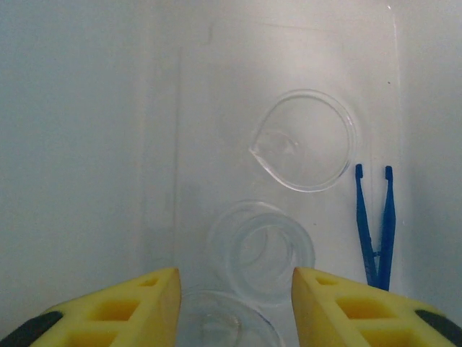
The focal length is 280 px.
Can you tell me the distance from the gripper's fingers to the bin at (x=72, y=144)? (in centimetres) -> 14.0 cm
